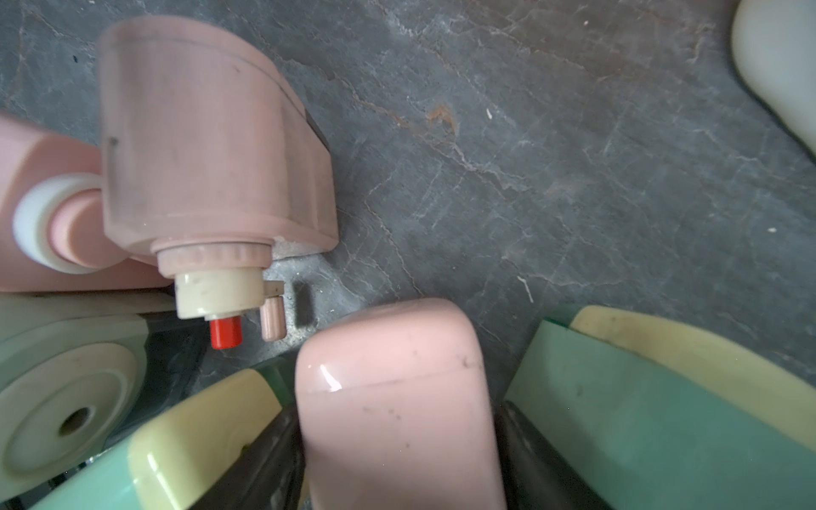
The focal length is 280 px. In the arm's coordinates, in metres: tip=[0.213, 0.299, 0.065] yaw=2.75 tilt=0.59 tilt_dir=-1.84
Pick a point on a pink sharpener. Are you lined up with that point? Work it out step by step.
Pink sharpener: at (398, 398)
Spot straight below the gripper: (401, 416)
Offset right in the image: about 0.001 m
Offset up in the image: about 0.012 m
Image right, in the arm's axes = (cos(yaw), sin(yaw)) = (cos(2.75), sin(2.75)) = (-0.924, 0.382)
Image up, in the arm's axes = (-sin(yaw), cos(yaw)) = (-0.382, -0.924)
Move = offset right * image right + offset up * image up = 0.001 * (-0.924, 0.382) + 0.012 * (-0.382, -0.924) = (-0.006, -0.011) m
Target = tip + move = (0.213, 0.299) + (-0.006, -0.011) = (0.207, 0.288) m
Distance to move = sqrt((-0.006)^2 + (-0.011)^2) = 0.013 m
Lined up (within 0.02 m)? 0.013 < 0.02, so yes
